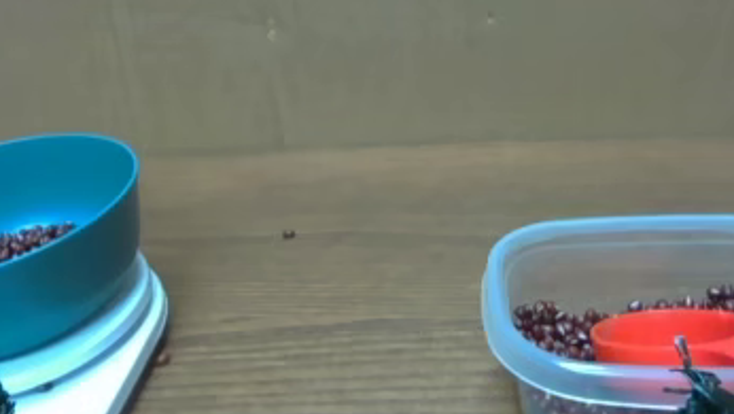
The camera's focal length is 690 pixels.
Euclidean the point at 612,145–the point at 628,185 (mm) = 73
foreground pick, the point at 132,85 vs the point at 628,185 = point at 628,185
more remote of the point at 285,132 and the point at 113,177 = point at 285,132
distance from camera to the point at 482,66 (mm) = 590
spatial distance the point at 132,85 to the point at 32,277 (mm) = 363
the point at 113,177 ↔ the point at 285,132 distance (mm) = 242
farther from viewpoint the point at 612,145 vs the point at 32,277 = point at 612,145
